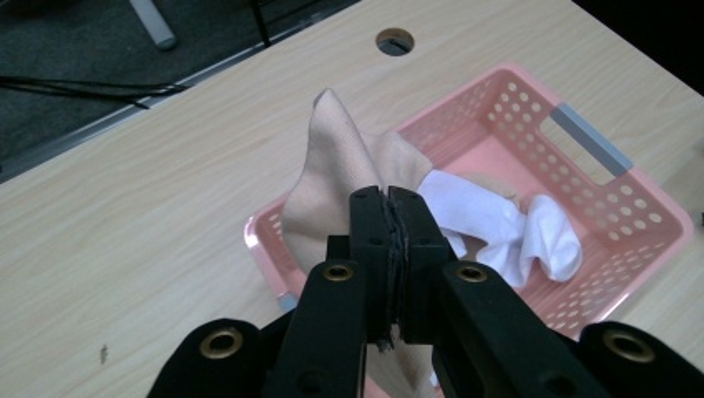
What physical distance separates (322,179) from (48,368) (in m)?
0.33

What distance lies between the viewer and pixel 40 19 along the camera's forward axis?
1.32m

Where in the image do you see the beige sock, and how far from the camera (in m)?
(332,181), 0.153 m

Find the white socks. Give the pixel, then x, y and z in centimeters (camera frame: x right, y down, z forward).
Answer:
[507,224], at (14.3, 2.4, 32.6)

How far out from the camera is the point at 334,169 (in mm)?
149

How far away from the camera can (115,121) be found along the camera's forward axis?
1160mm

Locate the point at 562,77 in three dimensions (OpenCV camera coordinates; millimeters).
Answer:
(262, -150, 442)

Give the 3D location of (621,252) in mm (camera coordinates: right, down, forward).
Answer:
(250, 50, 328)

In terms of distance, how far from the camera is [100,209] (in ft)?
1.19

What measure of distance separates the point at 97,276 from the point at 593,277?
458 mm

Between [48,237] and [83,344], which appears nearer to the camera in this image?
[83,344]

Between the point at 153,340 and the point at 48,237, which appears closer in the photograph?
the point at 153,340

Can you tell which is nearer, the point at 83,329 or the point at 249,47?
the point at 83,329

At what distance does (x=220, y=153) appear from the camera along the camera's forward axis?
0.39m

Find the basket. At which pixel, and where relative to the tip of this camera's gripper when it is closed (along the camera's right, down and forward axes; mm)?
(613,216), offset (231, 10, 214)

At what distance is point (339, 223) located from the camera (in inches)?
6.23

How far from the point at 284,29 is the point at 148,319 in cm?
120.4

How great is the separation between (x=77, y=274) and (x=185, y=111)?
0.20 m

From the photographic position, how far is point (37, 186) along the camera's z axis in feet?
1.22

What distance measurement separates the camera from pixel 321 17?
1.31 m
